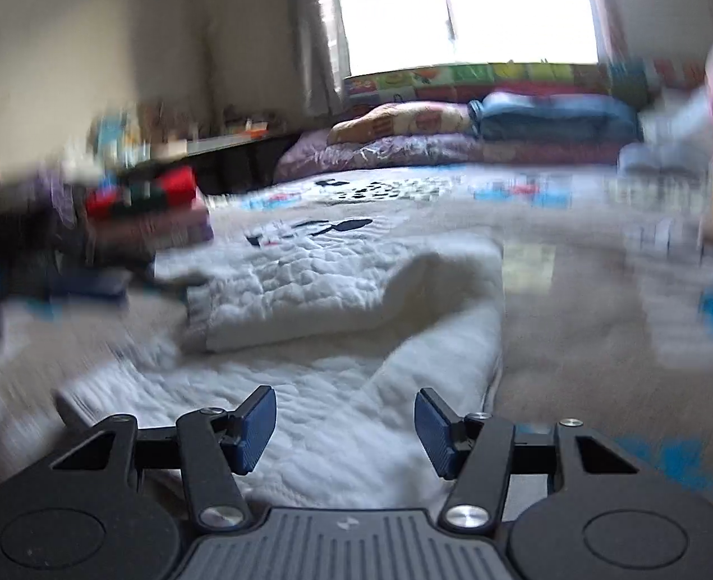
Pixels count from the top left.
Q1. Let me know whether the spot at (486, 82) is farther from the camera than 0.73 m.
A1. yes

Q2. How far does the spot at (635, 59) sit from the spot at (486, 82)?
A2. approximately 0.659 m

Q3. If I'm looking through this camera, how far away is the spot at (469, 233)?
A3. approximately 0.498 m

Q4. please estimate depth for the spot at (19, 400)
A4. approximately 0.248 m

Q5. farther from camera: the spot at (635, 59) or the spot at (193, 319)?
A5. the spot at (635, 59)

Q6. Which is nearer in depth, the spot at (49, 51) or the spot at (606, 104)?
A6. the spot at (606, 104)

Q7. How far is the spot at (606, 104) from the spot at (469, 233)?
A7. approximately 1.018 m

